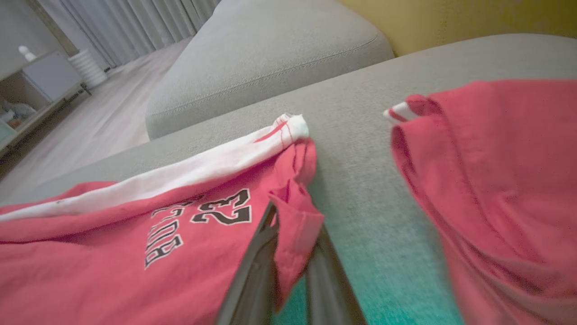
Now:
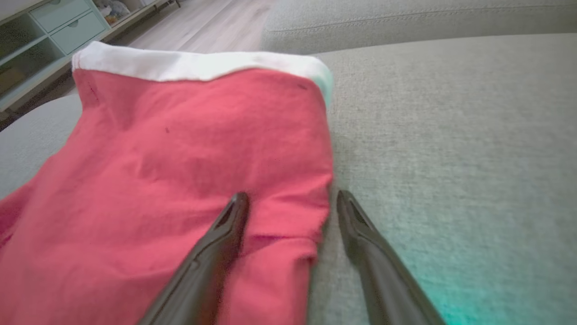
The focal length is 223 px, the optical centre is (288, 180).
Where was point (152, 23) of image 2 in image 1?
[64, 115]
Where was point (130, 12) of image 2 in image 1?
[36, 111]
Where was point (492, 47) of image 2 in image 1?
[267, 109]
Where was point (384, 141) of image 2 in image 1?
hidden
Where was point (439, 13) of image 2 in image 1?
[271, 76]
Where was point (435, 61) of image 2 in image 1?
[226, 130]
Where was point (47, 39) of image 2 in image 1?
out of view
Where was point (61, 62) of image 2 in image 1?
out of view
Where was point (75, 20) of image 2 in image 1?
out of view
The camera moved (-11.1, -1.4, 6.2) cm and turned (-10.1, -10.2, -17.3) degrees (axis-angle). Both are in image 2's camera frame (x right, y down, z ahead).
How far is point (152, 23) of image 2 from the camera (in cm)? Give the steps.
Match in image 1: (64, 115)
Lens distortion: too large to triangulate
Depth by eye ≈ 213.5 cm
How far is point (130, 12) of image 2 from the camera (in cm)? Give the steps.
Match in image 1: (36, 111)
Lens distortion: too large to triangulate
Depth by eye ≈ 196.5 cm
